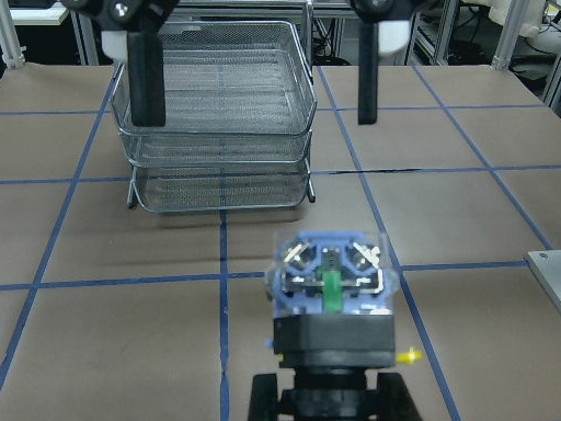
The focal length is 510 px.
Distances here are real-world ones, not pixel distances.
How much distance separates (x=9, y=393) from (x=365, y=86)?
51.0cm

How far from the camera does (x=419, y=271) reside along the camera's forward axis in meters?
0.701

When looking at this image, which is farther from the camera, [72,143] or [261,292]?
[72,143]

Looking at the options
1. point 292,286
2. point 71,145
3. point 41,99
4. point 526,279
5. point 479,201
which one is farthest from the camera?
point 41,99

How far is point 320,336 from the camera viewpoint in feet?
0.455

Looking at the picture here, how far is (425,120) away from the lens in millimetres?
1057

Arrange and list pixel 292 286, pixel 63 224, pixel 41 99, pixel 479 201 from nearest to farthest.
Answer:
1. pixel 292 286
2. pixel 63 224
3. pixel 479 201
4. pixel 41 99

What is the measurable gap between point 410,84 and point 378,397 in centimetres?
114.2

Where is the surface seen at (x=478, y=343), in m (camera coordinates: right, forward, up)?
(0.238, 0.606, -0.161)

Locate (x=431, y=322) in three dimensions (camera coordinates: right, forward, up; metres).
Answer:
(0.188, 0.629, -0.140)

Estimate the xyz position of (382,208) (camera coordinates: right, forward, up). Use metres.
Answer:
(0.164, 0.810, 0.003)

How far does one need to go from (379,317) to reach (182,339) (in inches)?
19.33

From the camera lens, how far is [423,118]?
1.061m

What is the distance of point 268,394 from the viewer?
0.467 ft

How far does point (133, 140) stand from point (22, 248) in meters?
0.216

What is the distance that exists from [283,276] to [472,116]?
1037mm

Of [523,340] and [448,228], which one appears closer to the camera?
[523,340]

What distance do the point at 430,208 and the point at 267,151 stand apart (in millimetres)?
286

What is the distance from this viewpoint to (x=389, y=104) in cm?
110.6

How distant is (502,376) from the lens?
0.571 m

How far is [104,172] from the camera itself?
33.90 inches

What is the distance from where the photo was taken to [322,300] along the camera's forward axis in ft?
0.478

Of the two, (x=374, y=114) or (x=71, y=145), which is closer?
(x=374, y=114)
